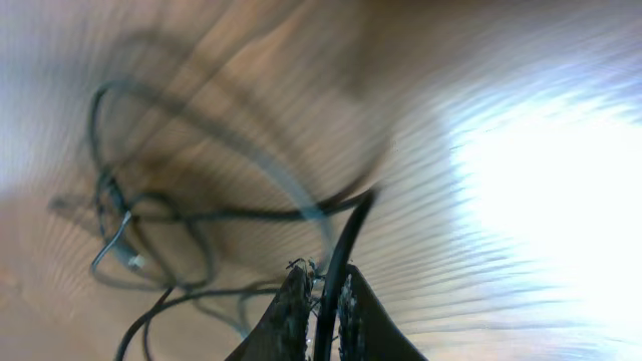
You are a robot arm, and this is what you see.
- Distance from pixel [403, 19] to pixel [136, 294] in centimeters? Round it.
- The real-world distance between pixel [136, 294] and pixel [403, 19] is approximately 42 cm.
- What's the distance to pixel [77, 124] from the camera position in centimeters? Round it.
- The camera's distance to pixel [77, 124] comes out to 24 cm.
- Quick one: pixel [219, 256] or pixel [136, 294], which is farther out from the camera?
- In terms of distance to the camera, between pixel [136, 294] and pixel [219, 256] the larger belongs to pixel [136, 294].
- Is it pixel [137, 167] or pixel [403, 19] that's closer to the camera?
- Of pixel [137, 167] and pixel [403, 19], the one in front from the camera's view is pixel [403, 19].
